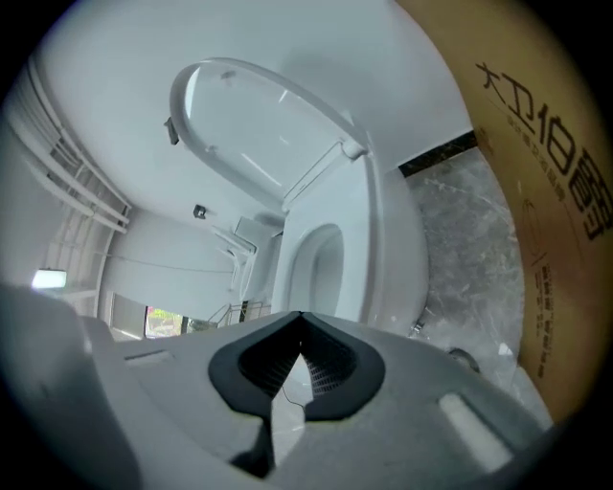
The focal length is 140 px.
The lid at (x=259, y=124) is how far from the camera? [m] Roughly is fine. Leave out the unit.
0.31
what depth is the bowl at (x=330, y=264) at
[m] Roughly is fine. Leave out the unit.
0.50
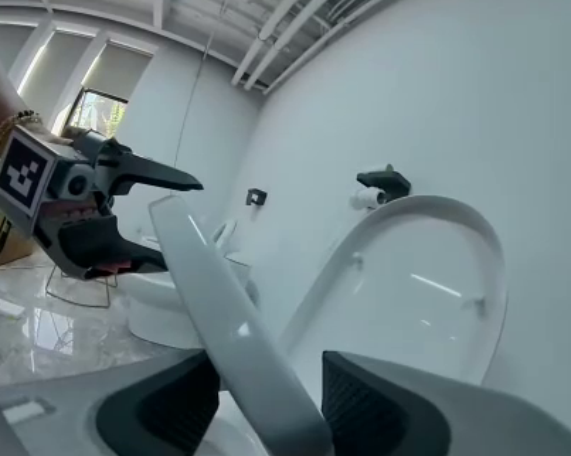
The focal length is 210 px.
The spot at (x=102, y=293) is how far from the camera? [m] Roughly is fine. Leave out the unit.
1.06
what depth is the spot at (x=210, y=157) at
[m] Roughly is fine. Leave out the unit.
2.39
